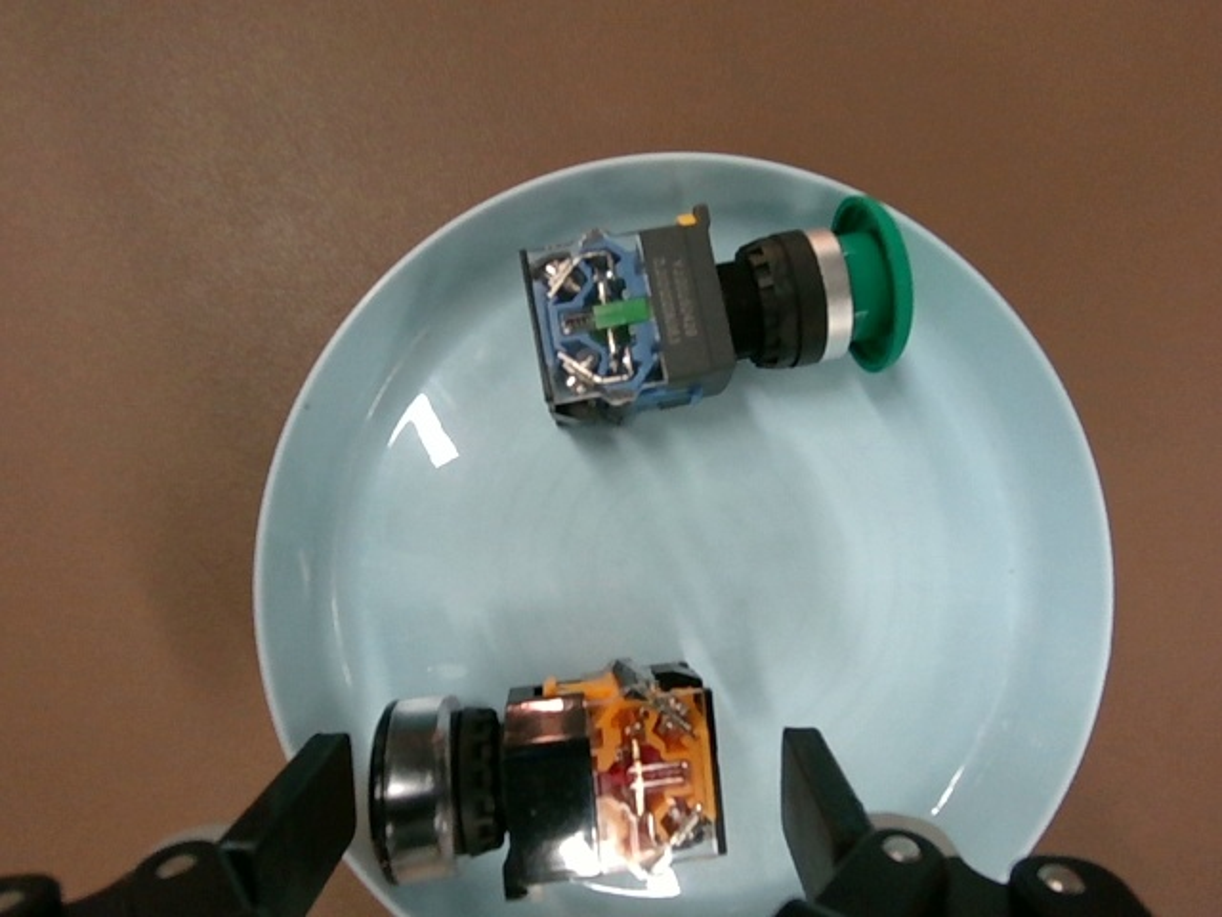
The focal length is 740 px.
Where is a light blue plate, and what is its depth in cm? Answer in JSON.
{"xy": [871, 554], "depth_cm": 17.6}
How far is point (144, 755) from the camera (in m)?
0.163
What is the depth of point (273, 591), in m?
0.153
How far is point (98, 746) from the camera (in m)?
0.163
